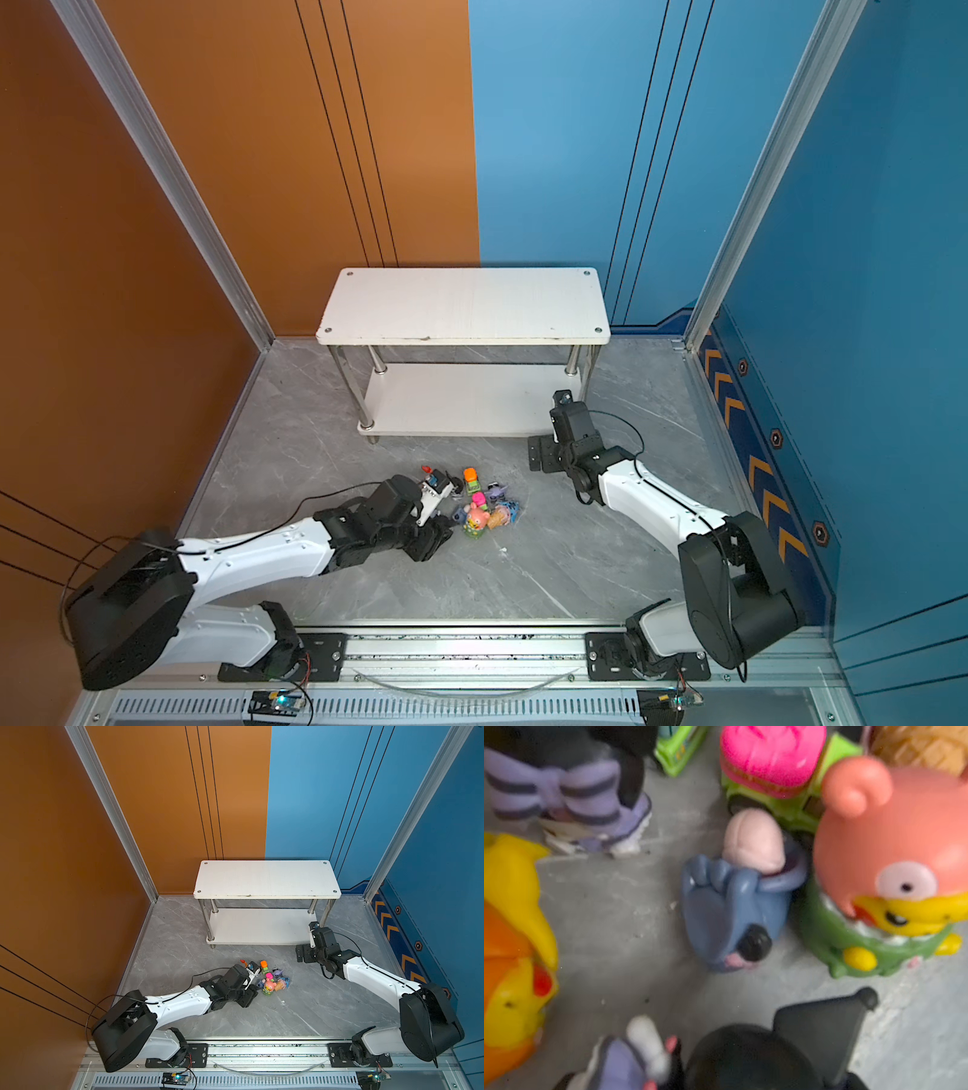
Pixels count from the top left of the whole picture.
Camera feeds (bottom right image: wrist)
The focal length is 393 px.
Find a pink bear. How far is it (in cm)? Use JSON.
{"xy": [910, 836], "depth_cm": 8.3}
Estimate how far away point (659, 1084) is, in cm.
8.1
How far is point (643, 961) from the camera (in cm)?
12.9
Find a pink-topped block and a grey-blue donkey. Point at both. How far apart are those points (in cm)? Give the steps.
Pink-topped block: pixel (769, 735), depth ≈ 11.2 cm
Grey-blue donkey: pixel (734, 902), depth ≈ 10.2 cm
Offset in the image plane ≈ 4.5 cm
Depth offset = 11.2 - 10.2 = 1.0 cm
Distance = sqrt(offset in the image plane^2 + depth offset^2) = sqrt(4.5^2 + 1.0^2) = 4.6 cm
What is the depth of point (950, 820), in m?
0.083
